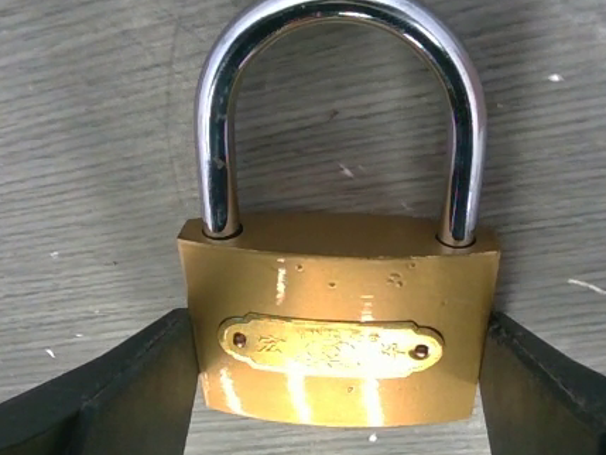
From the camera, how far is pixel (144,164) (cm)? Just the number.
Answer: 13.7
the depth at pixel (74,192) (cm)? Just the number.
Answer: 14.4
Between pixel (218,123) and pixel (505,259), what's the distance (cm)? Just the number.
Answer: 6.9
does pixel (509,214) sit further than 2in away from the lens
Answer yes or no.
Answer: yes
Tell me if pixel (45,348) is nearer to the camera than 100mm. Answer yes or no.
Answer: no
